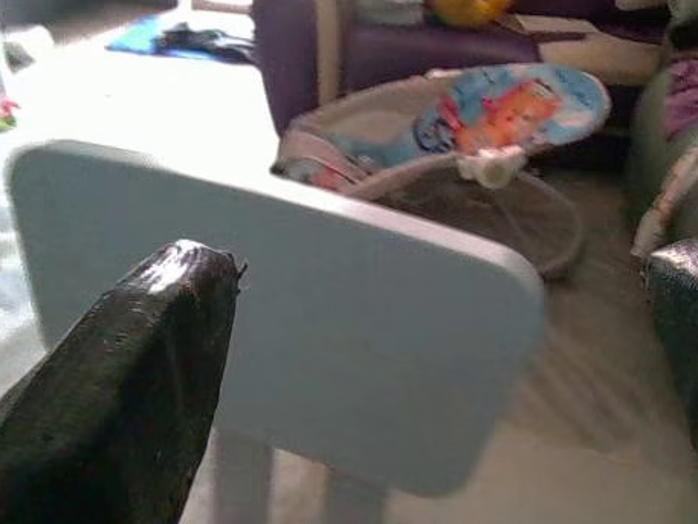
Q: Work out how far the surface at <42, 210> is from the camera's viewpoint. Report lengths in centimetres. Reply in plain English.
A: The distance between the camera and the surface at <42, 210> comes out to 40.0 cm.
Q: Please identify which of the surface at <607, 404> and the surface at <692, 336> is nearest the camera. Reply in plain English.
A: The surface at <607, 404> and the surface at <692, 336> differ in depth, and the closer of them is the surface at <692, 336>.
Q: the depth at the surface at <376, 382>, in centimetres? Reply in plain English.
A: Relative to the camera, the surface at <376, 382> sits at a depth of 36.8 cm.
Q: Between the surface at <526, 155> and the surface at <162, 291>, which is further from where the shot was taken? Reply in plain English.
A: In terms of distance to the camera, between the surface at <162, 291> and the surface at <526, 155> the larger belongs to the surface at <526, 155>.
Q: how far away is the surface at <691, 122> from the camera in this shot
Report lengths in centimetres. Reply in plain English.
A: The surface at <691, 122> is at a depth of 98.2 cm.
